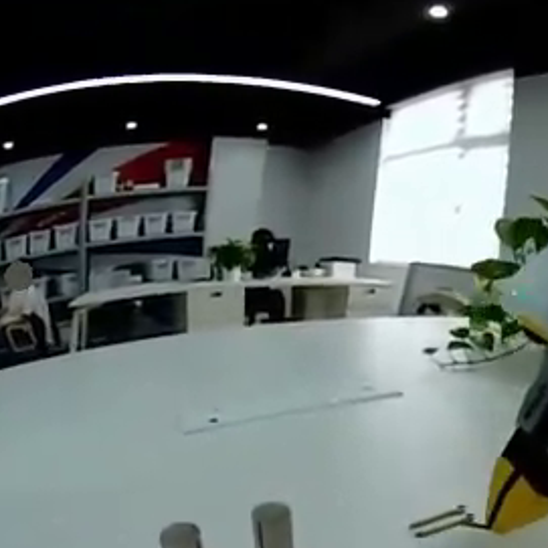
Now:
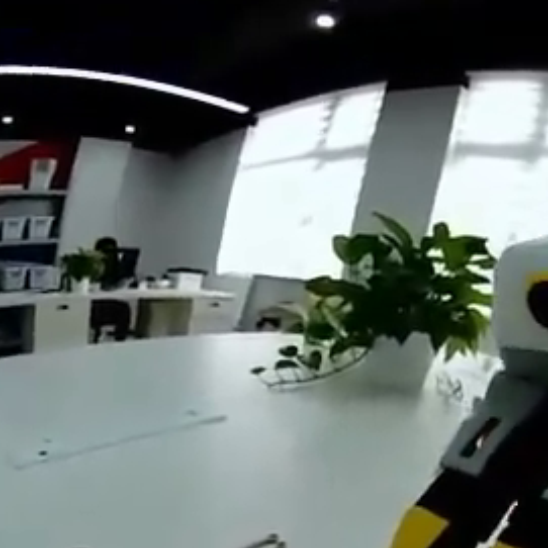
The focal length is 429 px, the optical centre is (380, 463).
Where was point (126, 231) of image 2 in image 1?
[275, 223]
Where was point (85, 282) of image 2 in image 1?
[237, 270]
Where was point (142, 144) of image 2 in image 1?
[278, 140]
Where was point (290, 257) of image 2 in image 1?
[444, 245]
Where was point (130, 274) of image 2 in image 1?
[282, 263]
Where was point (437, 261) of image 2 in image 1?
out of view
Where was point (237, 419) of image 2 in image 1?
[413, 395]
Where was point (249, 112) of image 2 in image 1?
[381, 104]
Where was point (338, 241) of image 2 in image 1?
[501, 225]
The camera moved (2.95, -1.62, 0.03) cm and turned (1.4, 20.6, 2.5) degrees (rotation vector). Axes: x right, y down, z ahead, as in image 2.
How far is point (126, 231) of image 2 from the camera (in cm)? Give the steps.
Match in image 1: (275, 223)
Lens distortion: too large to triangulate
Depth: about 420.3 cm
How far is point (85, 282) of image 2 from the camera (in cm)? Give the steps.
Match in image 1: (237, 270)
Lens distortion: too large to triangulate
Depth: about 240.0 cm
